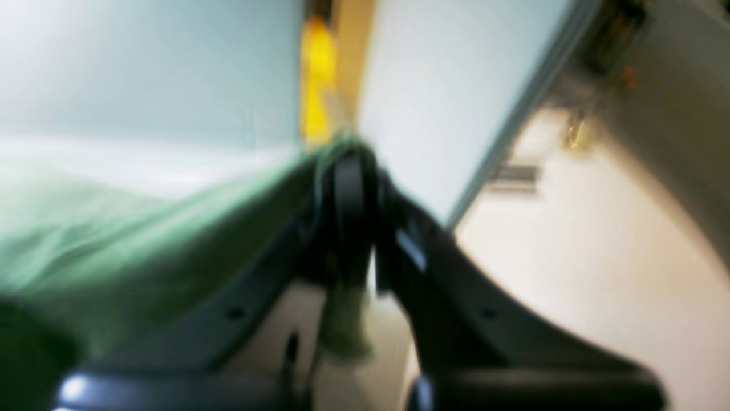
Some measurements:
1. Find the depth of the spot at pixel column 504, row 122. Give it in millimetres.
291 mm
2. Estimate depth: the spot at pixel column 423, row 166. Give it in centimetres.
42.8 cm
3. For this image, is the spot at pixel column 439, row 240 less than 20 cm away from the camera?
yes
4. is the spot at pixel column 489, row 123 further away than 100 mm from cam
yes
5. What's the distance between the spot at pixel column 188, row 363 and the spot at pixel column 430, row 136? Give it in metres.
0.395 m
